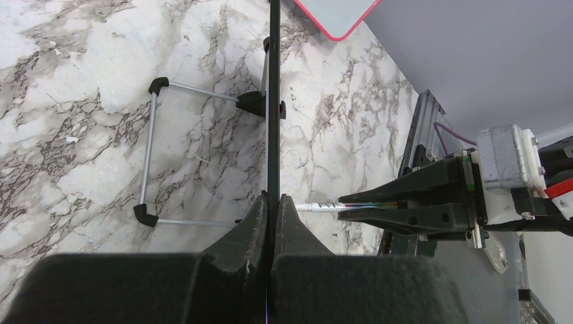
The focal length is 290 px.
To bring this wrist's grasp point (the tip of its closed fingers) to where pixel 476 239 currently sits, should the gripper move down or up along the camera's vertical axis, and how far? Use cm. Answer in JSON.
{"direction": "down", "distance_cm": 4.0}

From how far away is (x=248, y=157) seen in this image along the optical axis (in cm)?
36.5

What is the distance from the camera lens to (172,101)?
323 mm

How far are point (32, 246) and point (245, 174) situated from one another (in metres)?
0.203

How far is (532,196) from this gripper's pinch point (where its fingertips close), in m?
0.163

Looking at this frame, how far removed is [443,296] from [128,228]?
0.284 metres

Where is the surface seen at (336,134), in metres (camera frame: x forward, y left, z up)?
(0.490, -0.078, 0.051)

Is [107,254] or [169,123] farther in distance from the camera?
[169,123]

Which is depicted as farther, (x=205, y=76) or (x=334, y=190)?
(x=334, y=190)

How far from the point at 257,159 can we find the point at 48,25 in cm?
24.3

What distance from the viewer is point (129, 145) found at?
281mm

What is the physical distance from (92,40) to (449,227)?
370 millimetres

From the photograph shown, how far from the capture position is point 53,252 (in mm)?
224

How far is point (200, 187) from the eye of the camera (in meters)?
0.314

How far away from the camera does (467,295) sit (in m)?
0.596

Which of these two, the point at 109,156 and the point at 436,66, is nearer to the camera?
the point at 109,156

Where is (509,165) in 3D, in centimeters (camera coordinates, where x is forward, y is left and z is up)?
(18.0, -13.8, 0.0)

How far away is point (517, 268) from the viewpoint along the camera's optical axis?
817 mm

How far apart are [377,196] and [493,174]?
0.381 feet

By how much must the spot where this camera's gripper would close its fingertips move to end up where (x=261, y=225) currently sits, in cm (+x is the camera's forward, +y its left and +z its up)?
(-4.8, 0.2, -0.2)

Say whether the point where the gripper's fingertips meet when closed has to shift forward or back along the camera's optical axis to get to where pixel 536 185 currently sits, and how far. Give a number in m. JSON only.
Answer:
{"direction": "forward", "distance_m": 0.029}

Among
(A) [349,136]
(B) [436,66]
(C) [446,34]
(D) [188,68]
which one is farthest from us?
(B) [436,66]

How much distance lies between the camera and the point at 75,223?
9.36 inches

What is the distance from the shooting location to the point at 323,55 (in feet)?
1.767

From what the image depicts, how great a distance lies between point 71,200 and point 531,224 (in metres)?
0.397

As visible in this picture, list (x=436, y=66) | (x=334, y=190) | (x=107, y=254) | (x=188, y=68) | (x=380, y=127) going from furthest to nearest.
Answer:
(x=436, y=66)
(x=380, y=127)
(x=334, y=190)
(x=188, y=68)
(x=107, y=254)

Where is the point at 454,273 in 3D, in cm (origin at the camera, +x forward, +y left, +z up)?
(59.0, -33.7, -22.1)
